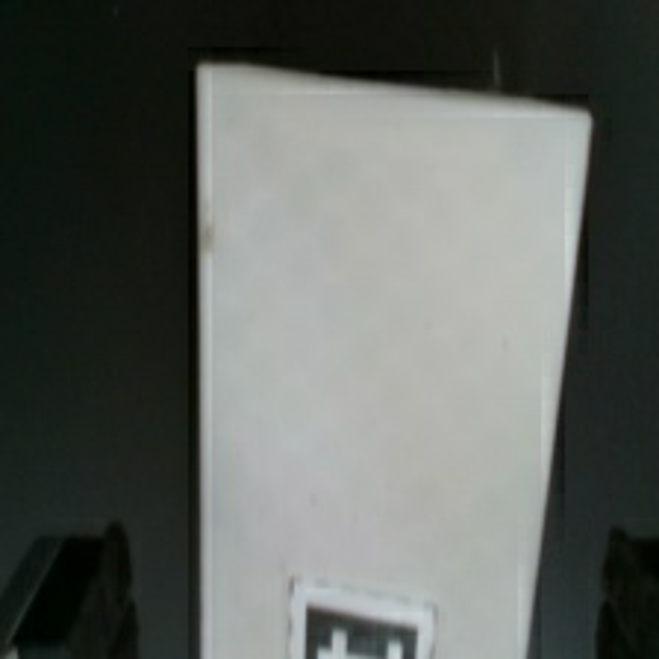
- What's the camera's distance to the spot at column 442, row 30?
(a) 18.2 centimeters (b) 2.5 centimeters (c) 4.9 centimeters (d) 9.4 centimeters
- (d) 9.4 centimeters
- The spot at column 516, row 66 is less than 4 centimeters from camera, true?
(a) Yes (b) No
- (b) No
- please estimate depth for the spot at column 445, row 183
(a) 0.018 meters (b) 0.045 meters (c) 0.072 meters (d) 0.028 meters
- (c) 0.072 meters
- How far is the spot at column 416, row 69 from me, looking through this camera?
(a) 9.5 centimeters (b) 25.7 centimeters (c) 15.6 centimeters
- (a) 9.5 centimeters
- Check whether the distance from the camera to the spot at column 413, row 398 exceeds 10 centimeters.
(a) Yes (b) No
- (b) No
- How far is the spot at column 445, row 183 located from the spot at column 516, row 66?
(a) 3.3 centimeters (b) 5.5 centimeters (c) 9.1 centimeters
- (a) 3.3 centimeters
